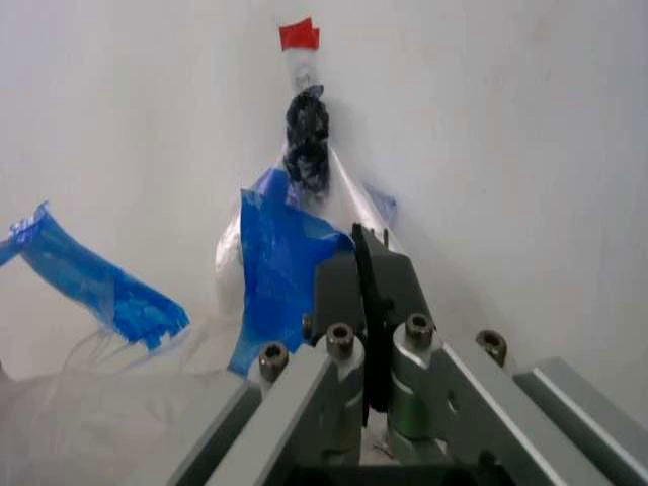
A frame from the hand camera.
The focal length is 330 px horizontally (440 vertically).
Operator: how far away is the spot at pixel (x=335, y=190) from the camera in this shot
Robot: Approximately 47.7 centimetres.
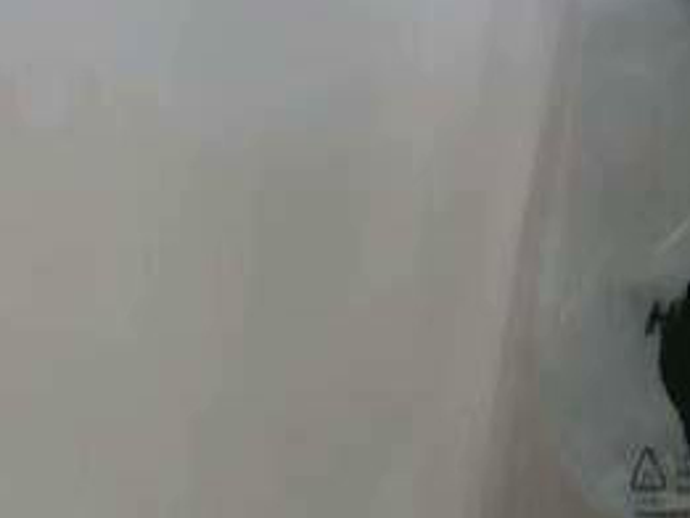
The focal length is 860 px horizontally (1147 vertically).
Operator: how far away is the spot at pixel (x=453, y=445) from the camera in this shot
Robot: Approximately 56.9 centimetres.
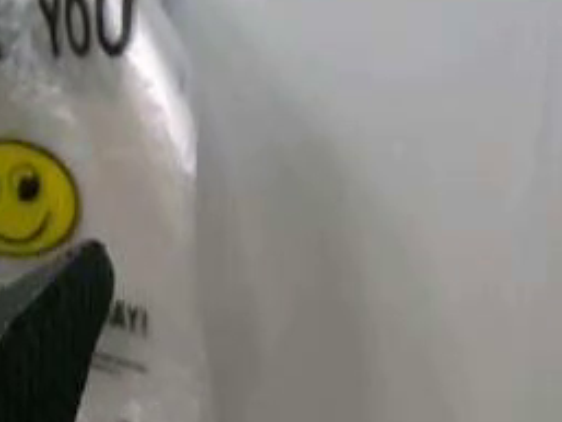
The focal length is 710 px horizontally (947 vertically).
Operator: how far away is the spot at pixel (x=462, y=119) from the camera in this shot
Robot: Approximately 54.7 centimetres.
